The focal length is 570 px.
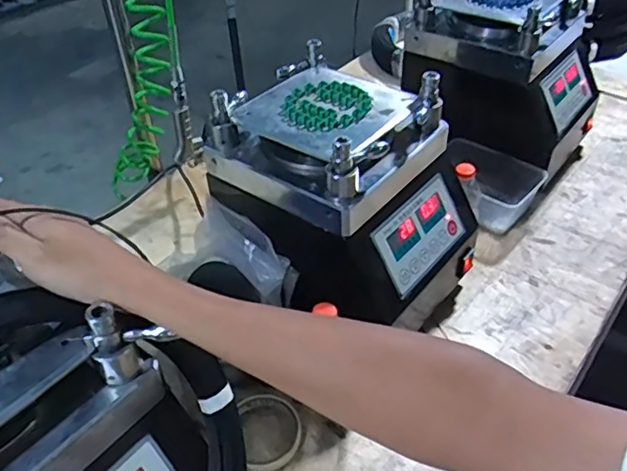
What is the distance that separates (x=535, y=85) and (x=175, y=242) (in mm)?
605

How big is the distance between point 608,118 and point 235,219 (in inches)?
32.08

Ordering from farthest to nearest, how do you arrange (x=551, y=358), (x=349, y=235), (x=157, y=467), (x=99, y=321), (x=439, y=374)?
(x=551, y=358) > (x=349, y=235) > (x=157, y=467) > (x=99, y=321) > (x=439, y=374)

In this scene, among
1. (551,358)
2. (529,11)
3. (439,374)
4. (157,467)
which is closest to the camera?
(439,374)

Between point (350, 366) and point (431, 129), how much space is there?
0.414m

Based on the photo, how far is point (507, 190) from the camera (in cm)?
96.3

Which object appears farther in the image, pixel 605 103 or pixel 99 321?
pixel 605 103

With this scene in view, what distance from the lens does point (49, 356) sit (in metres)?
0.405

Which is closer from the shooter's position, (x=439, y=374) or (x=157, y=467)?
(x=439, y=374)

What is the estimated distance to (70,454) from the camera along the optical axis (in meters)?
0.399

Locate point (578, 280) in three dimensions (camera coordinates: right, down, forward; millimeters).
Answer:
(379, 65, 812)

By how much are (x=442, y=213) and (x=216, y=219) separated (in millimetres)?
282

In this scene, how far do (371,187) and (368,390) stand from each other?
0.301m

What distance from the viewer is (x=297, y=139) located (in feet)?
2.020

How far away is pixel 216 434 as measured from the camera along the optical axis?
1.554ft

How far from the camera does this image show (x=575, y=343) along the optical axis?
73.0cm

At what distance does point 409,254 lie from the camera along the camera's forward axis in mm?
665

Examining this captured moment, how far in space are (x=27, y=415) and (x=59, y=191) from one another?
2180mm

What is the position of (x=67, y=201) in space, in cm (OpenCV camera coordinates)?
(-104.4, -14.3, 240.9)

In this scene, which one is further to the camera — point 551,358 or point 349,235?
point 551,358

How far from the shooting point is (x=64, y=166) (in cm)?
240.3

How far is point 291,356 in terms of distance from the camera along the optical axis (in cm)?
37.3

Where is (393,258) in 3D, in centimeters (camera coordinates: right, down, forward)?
(9.1, 2.6, 64.9)
